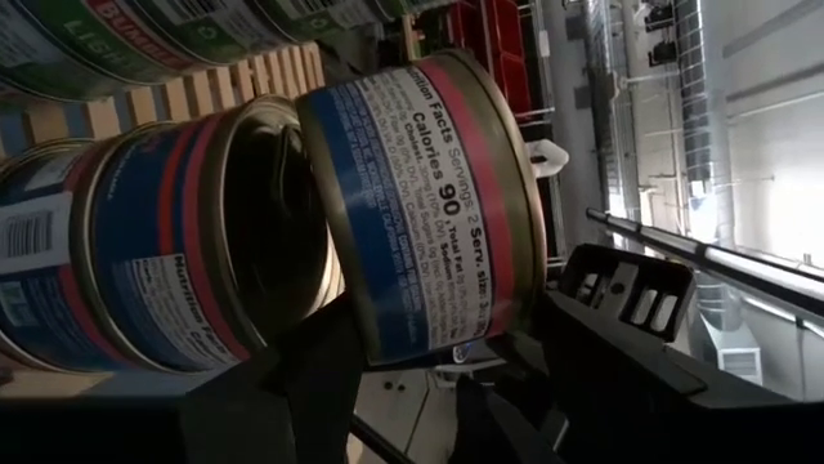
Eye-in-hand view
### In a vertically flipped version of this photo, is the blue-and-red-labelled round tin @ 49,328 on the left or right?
left

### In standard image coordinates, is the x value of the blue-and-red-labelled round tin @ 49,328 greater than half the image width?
no

